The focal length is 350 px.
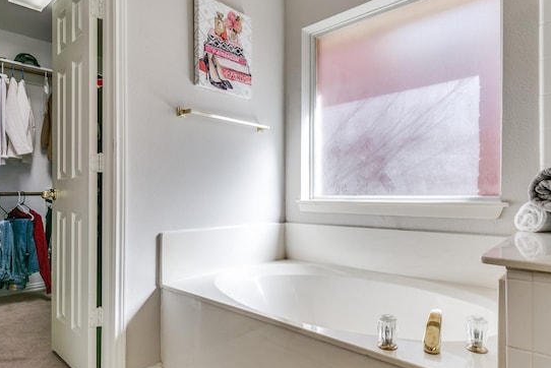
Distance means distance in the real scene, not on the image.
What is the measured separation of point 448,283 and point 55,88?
2.27m

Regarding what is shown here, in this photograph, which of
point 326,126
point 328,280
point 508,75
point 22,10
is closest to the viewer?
point 508,75

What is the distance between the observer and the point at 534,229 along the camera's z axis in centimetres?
102

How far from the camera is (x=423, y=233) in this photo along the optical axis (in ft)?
5.53

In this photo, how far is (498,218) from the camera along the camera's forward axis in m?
1.48

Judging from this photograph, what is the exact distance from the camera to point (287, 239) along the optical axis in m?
2.28

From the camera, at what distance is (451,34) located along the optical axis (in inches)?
68.9

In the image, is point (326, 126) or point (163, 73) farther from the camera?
point (326, 126)

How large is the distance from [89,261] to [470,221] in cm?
174

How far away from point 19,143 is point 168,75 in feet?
6.62

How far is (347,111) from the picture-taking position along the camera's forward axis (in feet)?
7.08

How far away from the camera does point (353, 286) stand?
1.75 metres

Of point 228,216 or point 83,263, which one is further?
point 228,216

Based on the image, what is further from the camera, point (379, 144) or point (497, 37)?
point (379, 144)

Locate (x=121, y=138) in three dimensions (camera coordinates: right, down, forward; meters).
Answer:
(-0.66, -0.19, 1.53)

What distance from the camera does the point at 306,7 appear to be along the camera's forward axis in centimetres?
225

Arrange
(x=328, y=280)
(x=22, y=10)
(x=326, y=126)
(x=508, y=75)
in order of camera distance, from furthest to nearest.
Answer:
(x=22, y=10), (x=326, y=126), (x=328, y=280), (x=508, y=75)

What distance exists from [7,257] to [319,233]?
8.13ft

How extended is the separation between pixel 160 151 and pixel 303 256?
1077 mm

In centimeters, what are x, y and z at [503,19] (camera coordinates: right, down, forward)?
(98, -71, 150)

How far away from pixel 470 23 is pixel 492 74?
11.2 inches

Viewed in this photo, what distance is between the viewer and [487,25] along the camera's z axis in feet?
5.36

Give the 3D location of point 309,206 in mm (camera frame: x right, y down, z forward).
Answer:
(214, 145, 2165)
